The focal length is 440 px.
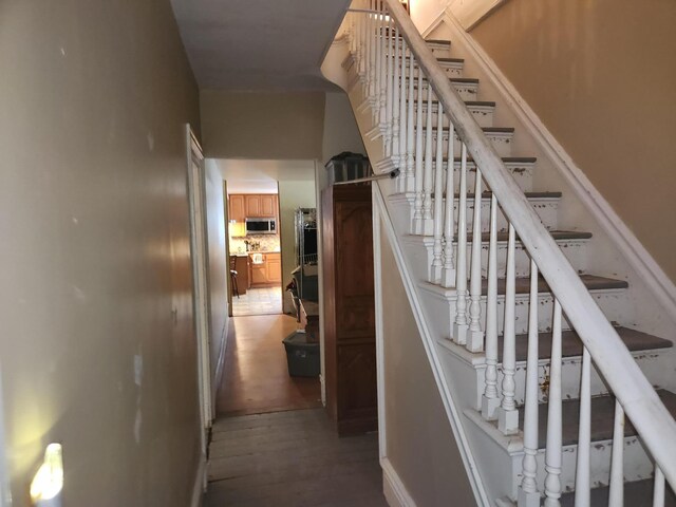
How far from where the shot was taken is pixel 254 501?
257 centimetres

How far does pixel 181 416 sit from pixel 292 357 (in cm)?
260

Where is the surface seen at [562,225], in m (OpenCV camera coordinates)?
(1.22, -0.15, 2.36)

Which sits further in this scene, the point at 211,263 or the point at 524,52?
the point at 211,263

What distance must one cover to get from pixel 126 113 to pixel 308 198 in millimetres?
6599

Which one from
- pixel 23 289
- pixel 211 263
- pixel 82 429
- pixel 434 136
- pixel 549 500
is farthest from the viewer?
pixel 211 263

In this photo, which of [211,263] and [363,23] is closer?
[363,23]

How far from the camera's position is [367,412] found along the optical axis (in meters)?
3.44

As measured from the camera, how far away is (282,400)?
4.03m

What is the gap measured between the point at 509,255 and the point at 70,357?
1.18 meters

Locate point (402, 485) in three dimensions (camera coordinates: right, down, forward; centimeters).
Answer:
(36, 127, 239)

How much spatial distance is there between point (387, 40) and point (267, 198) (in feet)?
27.8

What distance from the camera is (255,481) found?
278 centimetres

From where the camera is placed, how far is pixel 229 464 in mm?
2982

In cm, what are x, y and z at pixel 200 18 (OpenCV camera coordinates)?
(-70, -119, 221)

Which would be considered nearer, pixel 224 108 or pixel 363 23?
pixel 363 23

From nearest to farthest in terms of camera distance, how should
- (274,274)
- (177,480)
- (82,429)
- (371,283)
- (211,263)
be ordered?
(82,429), (177,480), (371,283), (211,263), (274,274)

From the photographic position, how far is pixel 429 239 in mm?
1861

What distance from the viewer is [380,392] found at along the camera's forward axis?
271 cm

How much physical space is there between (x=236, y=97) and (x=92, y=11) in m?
2.67

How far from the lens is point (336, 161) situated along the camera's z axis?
3.49 metres

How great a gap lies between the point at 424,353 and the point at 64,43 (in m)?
1.75

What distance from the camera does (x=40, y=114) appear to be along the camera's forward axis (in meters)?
0.72
